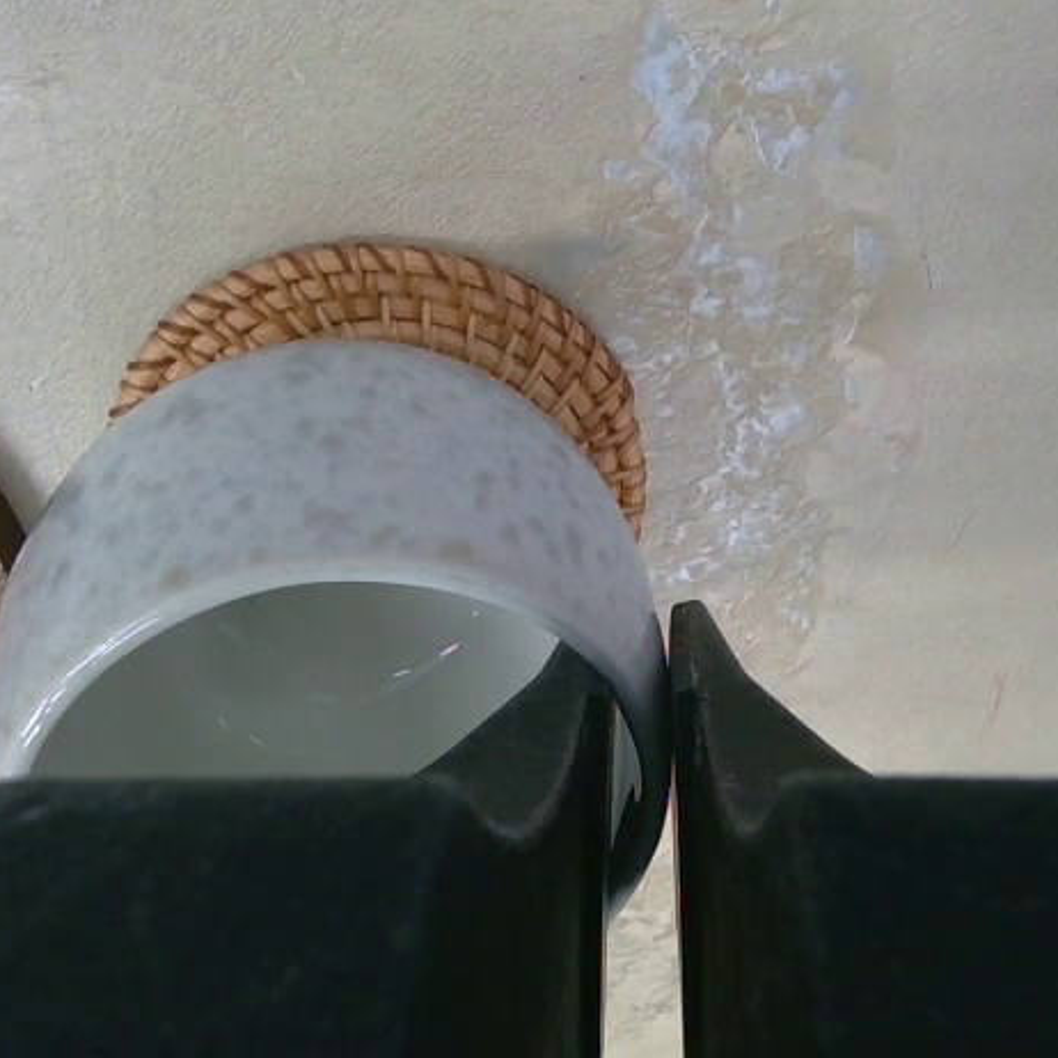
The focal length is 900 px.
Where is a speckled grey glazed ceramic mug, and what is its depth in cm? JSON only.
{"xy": [321, 555], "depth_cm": 9.4}
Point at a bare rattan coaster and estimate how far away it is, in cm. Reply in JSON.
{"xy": [447, 303], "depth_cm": 16.8}
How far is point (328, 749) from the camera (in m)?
0.162
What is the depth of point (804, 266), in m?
0.184
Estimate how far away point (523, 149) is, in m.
0.162
